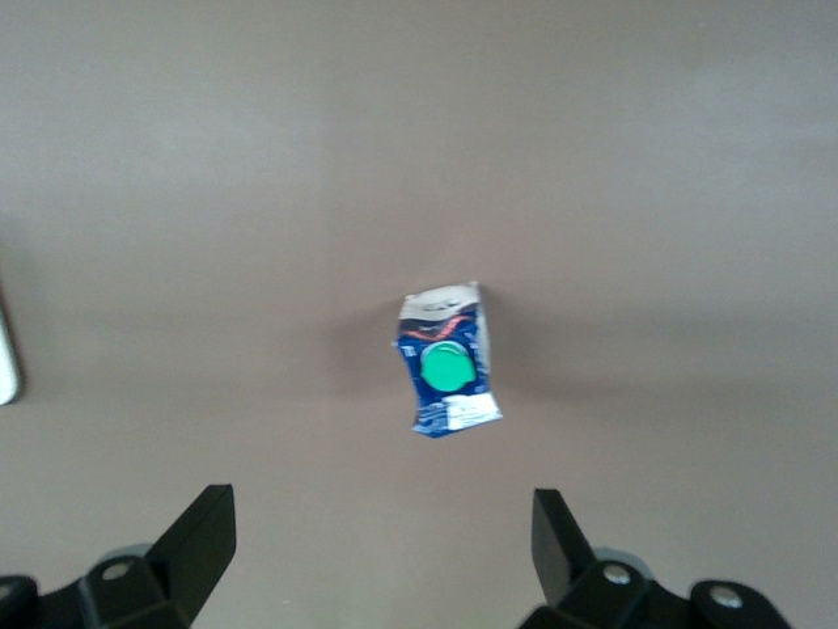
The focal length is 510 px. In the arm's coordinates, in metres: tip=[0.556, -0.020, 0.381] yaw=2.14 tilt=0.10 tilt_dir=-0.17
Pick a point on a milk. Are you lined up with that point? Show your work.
Milk: pixel (448, 361)
Going straight down, the gripper lands at: (423, 349)
Offset right in the picture ≈ 0.018 m
Offset up in the picture ≈ -0.005 m
Picture right, in the arm's axes = (cos(yaw), sin(yaw)) = (cos(2.14), sin(2.14)) = (-0.539, 0.842)
Picture up, in the arm's axes = (-sin(yaw), cos(yaw)) = (-0.842, -0.539)
Move = offset right * picture right + offset up * picture up = 0.018 * (-0.539, 0.842) + (-0.005) * (-0.842, -0.539) = (-0.005, 0.018) m
Goal = tip + move = (0.556, -0.020) + (-0.005, 0.018) = (0.551, -0.002) m
Length of the move = sqrt((-0.005)^2 + 0.018^2) = 0.019 m
Lined up (within 0.02 m)? 0.019 < 0.02, so yes
